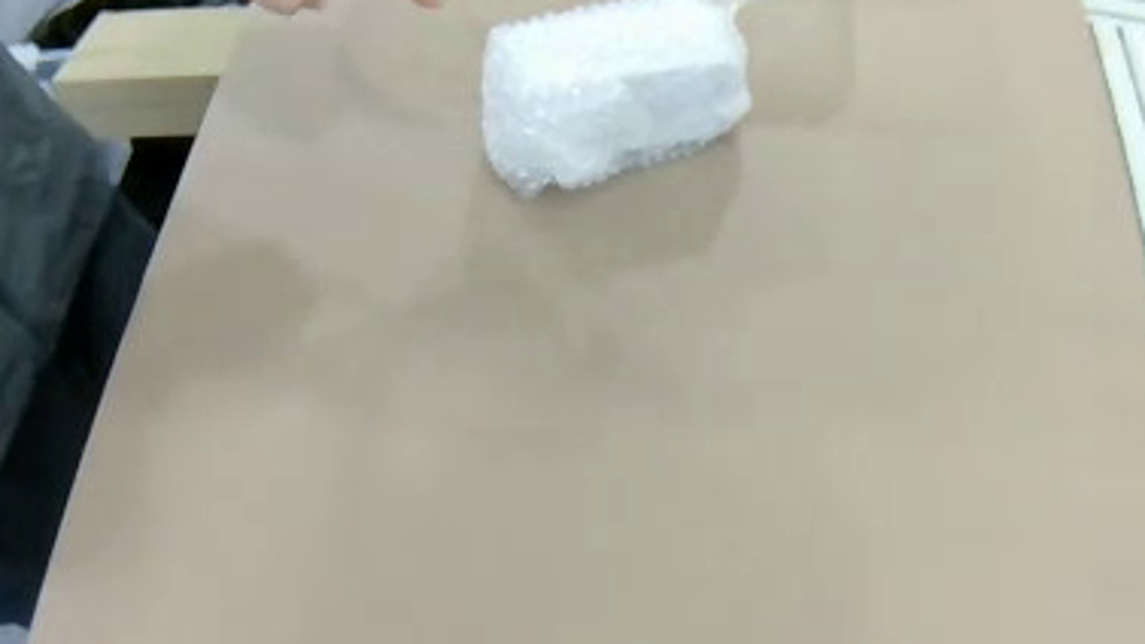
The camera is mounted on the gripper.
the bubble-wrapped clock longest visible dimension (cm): 15
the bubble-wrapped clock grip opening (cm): 10
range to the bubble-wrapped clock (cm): 58
